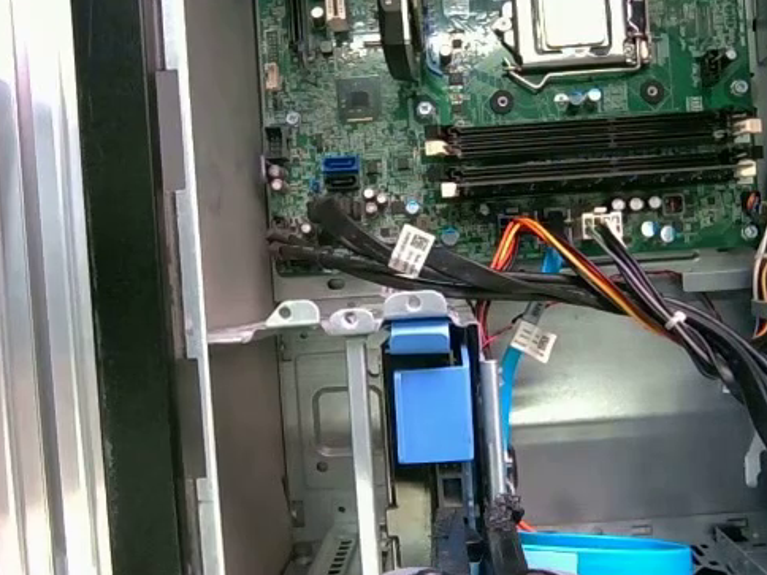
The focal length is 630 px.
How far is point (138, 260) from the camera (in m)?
0.159
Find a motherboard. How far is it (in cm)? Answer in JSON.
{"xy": [476, 67], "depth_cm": 31.7}
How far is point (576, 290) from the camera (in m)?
0.264
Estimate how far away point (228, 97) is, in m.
0.268
